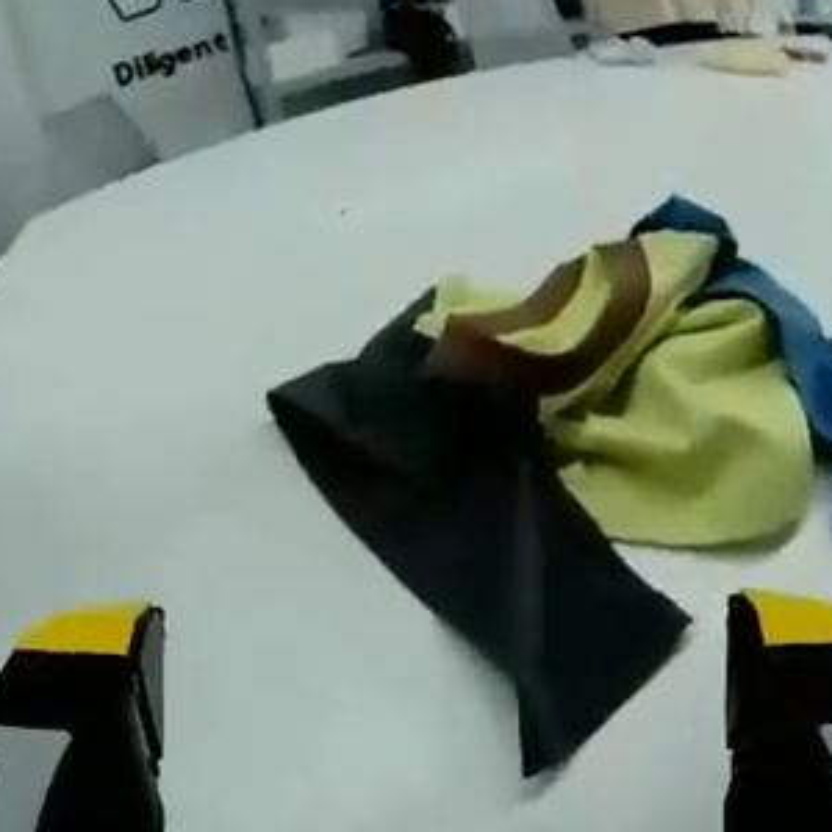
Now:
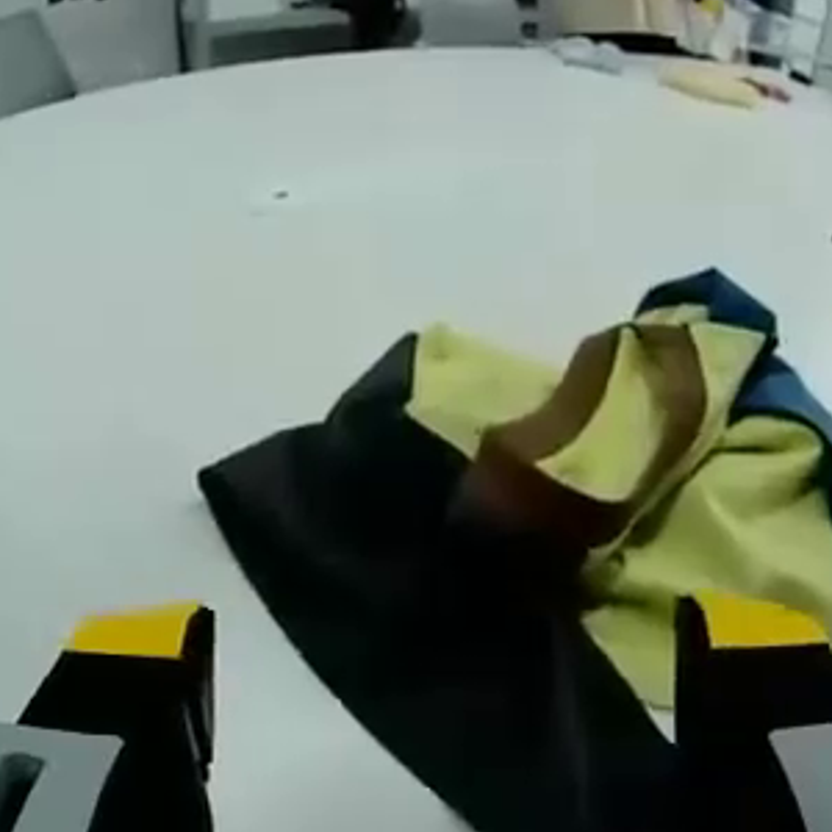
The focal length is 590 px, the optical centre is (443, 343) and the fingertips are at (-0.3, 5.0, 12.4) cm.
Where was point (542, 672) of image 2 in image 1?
[513, 503]
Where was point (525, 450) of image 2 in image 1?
[487, 328]
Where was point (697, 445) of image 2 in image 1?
[646, 320]
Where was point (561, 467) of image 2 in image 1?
[520, 339]
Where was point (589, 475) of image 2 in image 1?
[540, 343]
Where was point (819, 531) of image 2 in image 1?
[772, 386]
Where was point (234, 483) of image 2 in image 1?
[292, 401]
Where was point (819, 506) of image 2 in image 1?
[776, 369]
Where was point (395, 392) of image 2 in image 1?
[410, 322]
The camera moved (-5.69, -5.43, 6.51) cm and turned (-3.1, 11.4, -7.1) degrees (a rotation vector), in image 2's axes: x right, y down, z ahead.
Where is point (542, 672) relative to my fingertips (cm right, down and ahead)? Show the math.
Match in image 1: (513, 503)
Lens distortion: too large to triangulate
Depth ≈ 16.6 cm
Right of the camera ≈ 3.2 cm
Down from the camera ≈ 10.6 cm
Offset = (right, down, depth) − fingertips = (3.2, 10.6, 16.6) − (-0.3, 5.0, 12.4) = (3.5, 5.6, 4.2) cm
Between the fingers? no
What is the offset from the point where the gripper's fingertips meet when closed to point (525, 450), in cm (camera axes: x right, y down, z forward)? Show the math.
Match in image 1: (487, 328)
Lens distortion: small
Without the rotation = (487, 328) rotated by (3.1, -11.4, 7.1) degrees = (373, 294)
Shift in y = 294 − 450 = -156 px
Pixels from centre = 294 − 343 = -49 px
Depth = (focal length × move down − pixels from centre × move ahead) / shift = (590 × (-5.43) − (-49) × 6.51) / (-156) = (-3203.7 − (-318.99)) / (-156) = -2884.71 / (-156) = 18.5 cm
Right of the camera = (x − centre x) × depth / focal length = (525 − 443) × 18.5 / 590 = 2.6 cm
Down from the camera = (y − centre y) × depth / focal length = (450 − 343) × 18.5 / 590 = 3.4 cm
Offset = (right, down, depth) − fingertips = (2.6, 3.4, 18.5) − (-0.3, 5.0, 12.4) = (2.9, -1.6, 6.1) cm
Between the fingers? no
